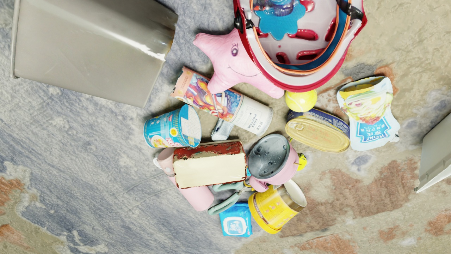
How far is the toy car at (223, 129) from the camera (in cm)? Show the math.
Edges: (224, 120), (214, 141)
True size across the view ≈ 5.5 cm
Apparent size = √((224 − 214)² + (141 − 120)²) = 23 px
Focal length ≈ 320 px
Depth = focal length × true size / apparent size = 320 × 5.5 / 23 = 76.5 cm
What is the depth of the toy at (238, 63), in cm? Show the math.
Edges: (196, 35), (283, 94)
True size across the view ≈ 20.1 cm
Apparent size = √((283 − 196)² + (94 − 35)²) = 105 px
Depth = focal length × true size / apparent size = 320 × 20.1 / 105 = 61.3 cm
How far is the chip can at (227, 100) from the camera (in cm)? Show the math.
Edges: (177, 80), (269, 125)
True size across the view ≈ 22.1 cm
Apparent size = √((269 − 177)² + (125 − 80)²) = 102 px
Depth = focal length × true size / apparent size = 320 × 22.1 / 102 = 69.3 cm
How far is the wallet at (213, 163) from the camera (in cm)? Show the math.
Edges: (216, 142), (216, 184)
True size across the view ≈ 10.6 cm
Apparent size = 184 − 142 = 42 px
Depth = focal length × true size / apparent size = 320 × 10.6 / 42 = 80.8 cm
